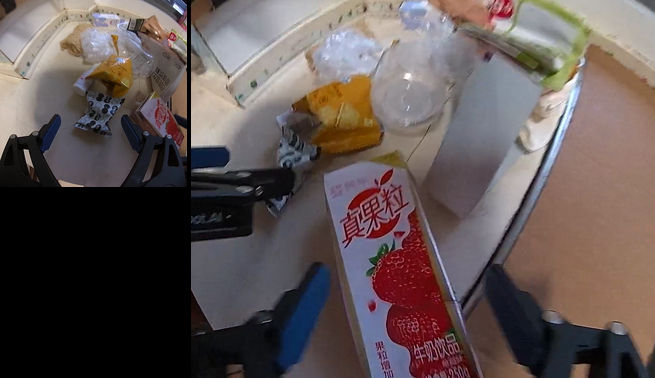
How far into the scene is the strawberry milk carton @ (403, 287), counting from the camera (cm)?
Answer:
10.1 cm.
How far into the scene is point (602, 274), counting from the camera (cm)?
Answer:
12.7 cm.
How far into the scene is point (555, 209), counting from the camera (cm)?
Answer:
15.1 cm.
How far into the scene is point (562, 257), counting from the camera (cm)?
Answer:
13.6 cm.
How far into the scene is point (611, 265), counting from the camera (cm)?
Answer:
12.9 cm.
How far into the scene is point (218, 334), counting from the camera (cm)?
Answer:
5.3 cm.
